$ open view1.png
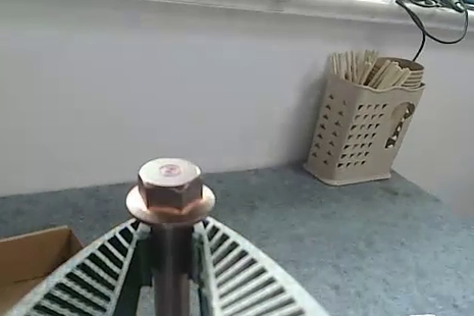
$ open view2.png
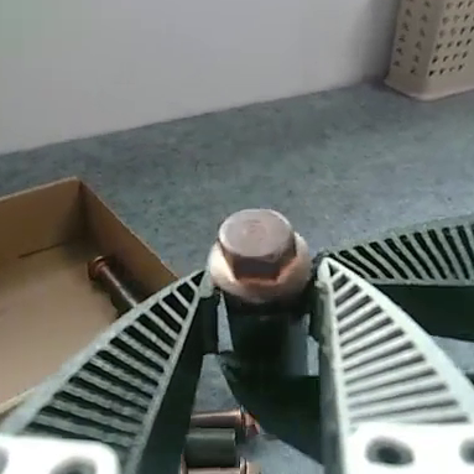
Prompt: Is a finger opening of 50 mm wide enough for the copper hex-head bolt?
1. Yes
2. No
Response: 1.

